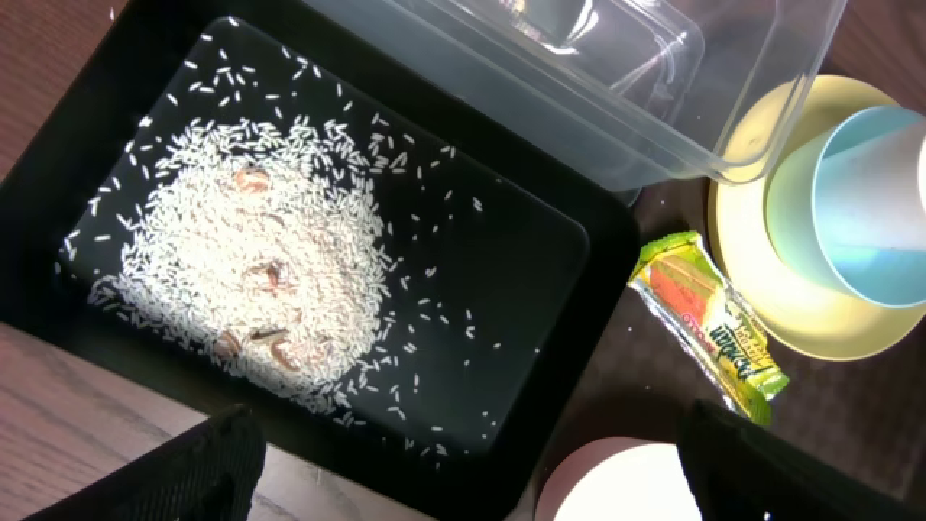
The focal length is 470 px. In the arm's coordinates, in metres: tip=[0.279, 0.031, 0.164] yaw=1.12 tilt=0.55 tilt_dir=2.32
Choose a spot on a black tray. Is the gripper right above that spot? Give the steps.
Black tray: at (536, 258)
Where the gripper would land: (395, 336)
Gap right in the picture ≈ 0.081 m
Gap up in the picture ≈ 0.046 m
Picture right, in the arm's axes = (cos(yaw), sin(yaw)) = (cos(1.12), sin(1.12)) = (0.436, 0.900)
Picture up, in the arm's axes = (-sin(yaw), cos(yaw)) = (-0.900, 0.436)
Move = gap right · picture right + gap up · picture up = 0.081 · (0.436, 0.900) + 0.046 · (-0.900, 0.436) = (-0.006, 0.093) m
New position = tip + move = (0.279, 0.031) + (-0.006, 0.093) = (0.273, 0.124) m
Length of the move = √((-0.006)² + 0.093²) = 0.093 m
Lined up (within 0.02 m)? 0.093 ≥ 0.02, so no
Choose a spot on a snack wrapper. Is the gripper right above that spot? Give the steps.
Snack wrapper: at (689, 295)
Where the gripper would land: (395, 336)
Gap right in the picture ≈ 0.181 m
Gap up in the picture ≈ 0.025 m
Picture right, in the arm's axes = (cos(yaw), sin(yaw)) = (cos(1.12), sin(1.12)) = (0.436, 0.900)
Picture up, in the arm's axes = (-sin(yaw), cos(yaw)) = (-0.900, 0.436)
Move = gap right · picture right + gap up · picture up = 0.181 · (0.436, 0.900) + 0.025 · (-0.900, 0.436) = (0.056, 0.174) m
New position = tip + move = (0.279, 0.031) + (0.056, 0.174) = (0.335, 0.205) m
Length of the move = √(0.056² + 0.174²) = 0.183 m
Lined up (within 0.02 m)? 0.183 ≥ 0.02, so no
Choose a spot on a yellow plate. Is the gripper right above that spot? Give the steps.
Yellow plate: at (828, 324)
Where the gripper would land: (395, 336)
Gap right in the picture ≈ 0.291 m
Gap up in the picture ≈ 0.005 m
Picture right, in the arm's axes = (cos(yaw), sin(yaw)) = (cos(1.12), sin(1.12)) = (0.436, 0.900)
Picture up, in the arm's axes = (-sin(yaw), cos(yaw)) = (-0.900, 0.436)
Move = gap right · picture right + gap up · picture up = 0.291 · (0.436, 0.900) + 0.005 · (-0.900, 0.436) = (0.122, 0.264) m
New position = tip + move = (0.279, 0.031) + (0.122, 0.264) = (0.401, 0.295) m
Length of the move = √(0.122² + 0.264²) = 0.291 m
Lined up (within 0.02 m)? 0.291 ≥ 0.02, so no
